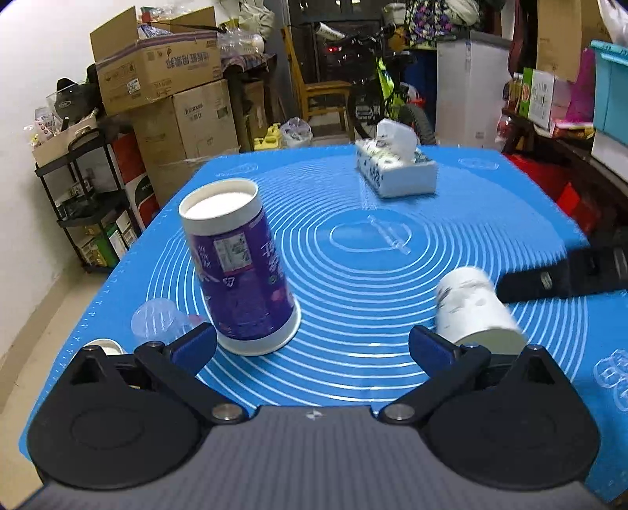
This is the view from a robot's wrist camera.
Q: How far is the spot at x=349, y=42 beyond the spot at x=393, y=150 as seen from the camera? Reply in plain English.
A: Estimated 72.4 cm.
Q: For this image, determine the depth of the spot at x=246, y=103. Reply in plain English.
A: The camera is 135.6 cm from the spot at x=246, y=103.
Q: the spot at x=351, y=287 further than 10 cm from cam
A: yes
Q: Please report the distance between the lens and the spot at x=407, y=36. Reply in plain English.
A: Somewhere near 156.8 cm.
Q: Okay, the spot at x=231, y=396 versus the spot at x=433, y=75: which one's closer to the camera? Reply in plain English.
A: The spot at x=231, y=396 is the nearer one.
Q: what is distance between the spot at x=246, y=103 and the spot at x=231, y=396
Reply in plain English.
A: approx 149.9 cm
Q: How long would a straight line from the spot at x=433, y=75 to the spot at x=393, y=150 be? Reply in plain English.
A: It's about 185.5 cm.
